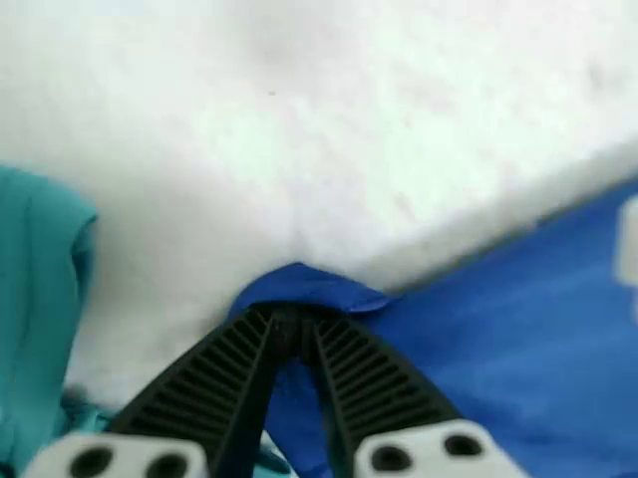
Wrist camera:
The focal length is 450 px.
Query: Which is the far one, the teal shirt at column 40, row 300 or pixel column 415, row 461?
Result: the teal shirt at column 40, row 300
